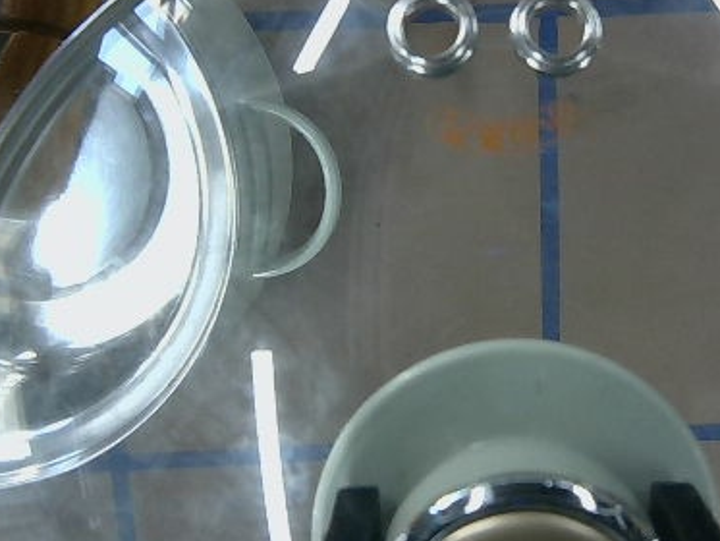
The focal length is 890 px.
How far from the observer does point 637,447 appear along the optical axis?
15.4 cm

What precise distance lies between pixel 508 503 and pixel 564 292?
349 millimetres

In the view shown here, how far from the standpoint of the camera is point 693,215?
45.2 cm

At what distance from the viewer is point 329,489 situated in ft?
0.522

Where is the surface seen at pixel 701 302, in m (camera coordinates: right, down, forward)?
(0.183, 0.018, 0.466)

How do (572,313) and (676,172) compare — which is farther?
(572,313)

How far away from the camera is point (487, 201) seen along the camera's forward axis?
44.9 cm

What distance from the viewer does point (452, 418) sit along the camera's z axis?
15.8 centimetres

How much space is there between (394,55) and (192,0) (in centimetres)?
5.7

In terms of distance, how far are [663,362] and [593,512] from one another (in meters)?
0.366

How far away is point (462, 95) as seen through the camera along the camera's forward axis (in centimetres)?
37.7

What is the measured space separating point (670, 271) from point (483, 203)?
110 mm

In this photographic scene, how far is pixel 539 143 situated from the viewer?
446mm

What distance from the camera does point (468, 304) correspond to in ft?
1.522

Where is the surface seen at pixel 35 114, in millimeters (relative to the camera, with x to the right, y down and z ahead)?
(-78, -38, 223)

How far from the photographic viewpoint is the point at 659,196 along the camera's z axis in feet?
1.478

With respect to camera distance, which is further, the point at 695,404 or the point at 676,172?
the point at 695,404

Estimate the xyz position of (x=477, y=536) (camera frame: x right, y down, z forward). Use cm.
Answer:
(1.7, 3.9, 13.4)

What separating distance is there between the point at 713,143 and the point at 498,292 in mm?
133

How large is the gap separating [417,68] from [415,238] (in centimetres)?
17.5
